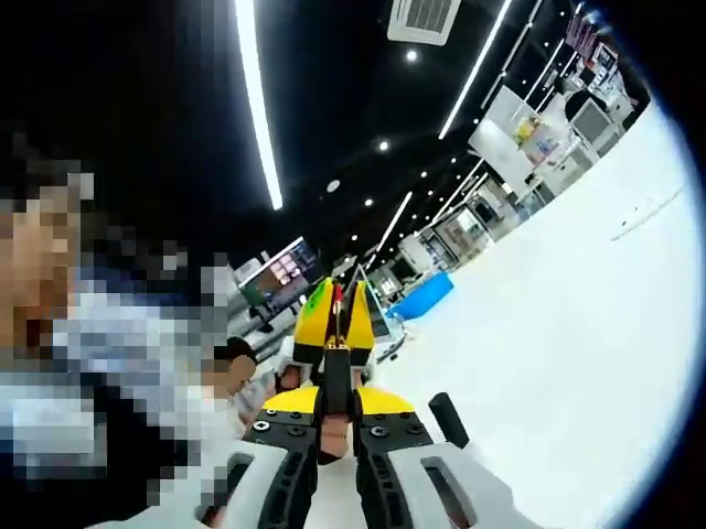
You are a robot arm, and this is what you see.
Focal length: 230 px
- If I'm looking through this camera, how far away is the spot at pixel (350,119)? I need it in m. Digits only.
= 2.66
- If I'm looking through this camera, how far away is the spot at pixel (256,226)? I need it in m. Digits only.
= 3.53
- If I'm looking through this camera, how far away is the spot at pixel (201,114)? I need it in m. Digits only.
= 1.51
- If I'm looking through this camera, how far away is the spot at pixel (453,338)? I need it in m. Digits only.
= 0.39
- If I'm looking through this camera, how far away is the spot at pixel (428,400)? I need it in m. Digits only.
= 0.25
- If I'm looking through this camera, how far away is the spot at pixel (440,194)? I need it in m. Digits only.
= 5.19
- Work out how far the spot at pixel (397,114) is from the camera's viewpoint. I need it in m. Digits only.
= 2.92
- The spot at pixel (453,338) and the spot at pixel (397,114): distance? I need it in m. Digits only.
= 3.74
